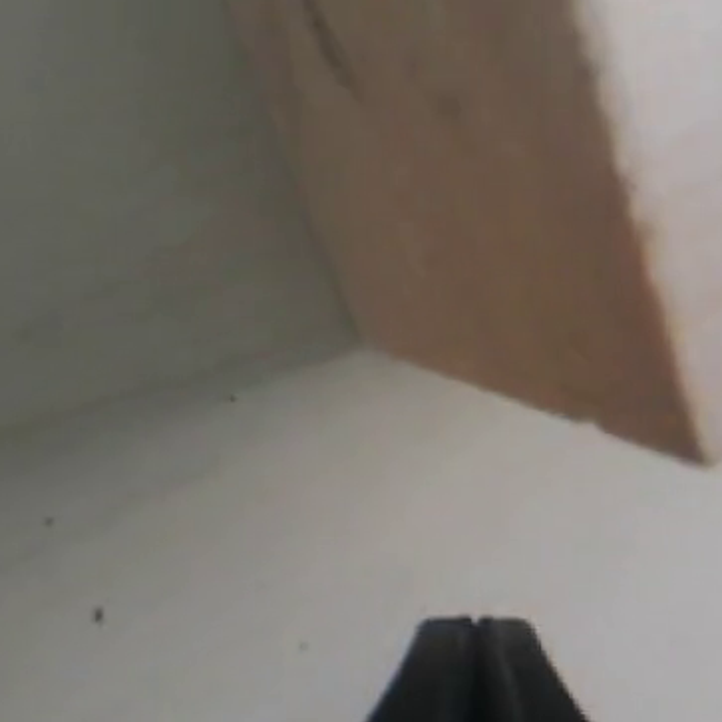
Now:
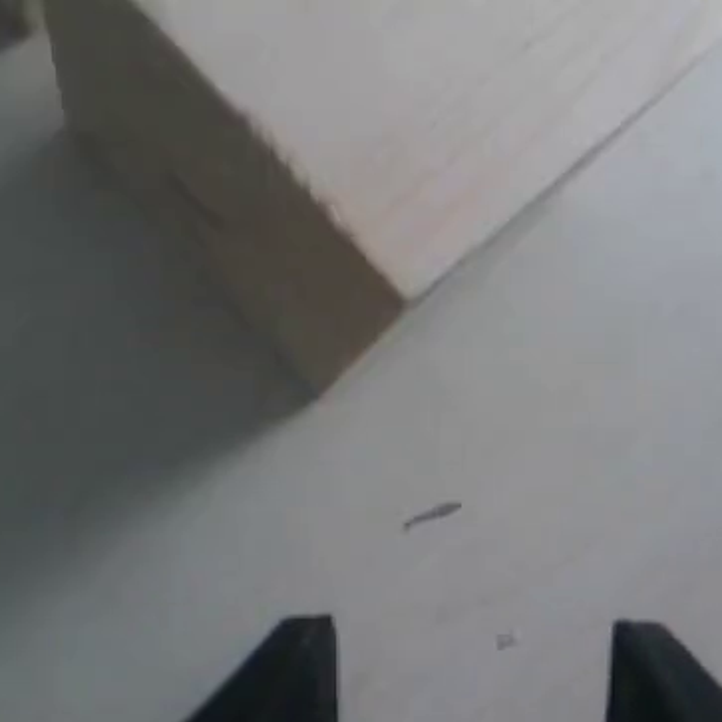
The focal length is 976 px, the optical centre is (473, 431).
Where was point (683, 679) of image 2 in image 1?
on the gripper
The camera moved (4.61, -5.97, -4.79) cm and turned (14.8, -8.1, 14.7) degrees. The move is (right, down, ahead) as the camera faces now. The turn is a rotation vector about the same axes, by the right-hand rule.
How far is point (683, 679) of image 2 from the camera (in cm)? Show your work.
In image 1: it moves with the camera, so can't triangulate
Estimated depth ≈ 10.1 cm
